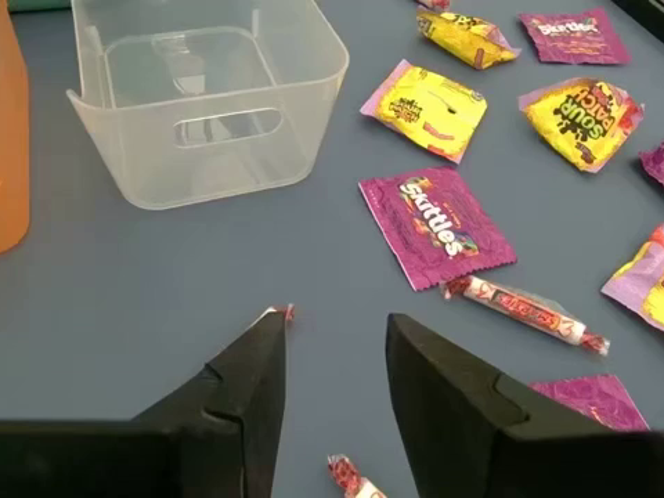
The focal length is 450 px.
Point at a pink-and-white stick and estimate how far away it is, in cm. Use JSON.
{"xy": [524, 310], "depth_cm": 24.0}
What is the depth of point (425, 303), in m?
0.248
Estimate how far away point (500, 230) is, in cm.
28.1
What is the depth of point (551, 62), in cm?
38.8
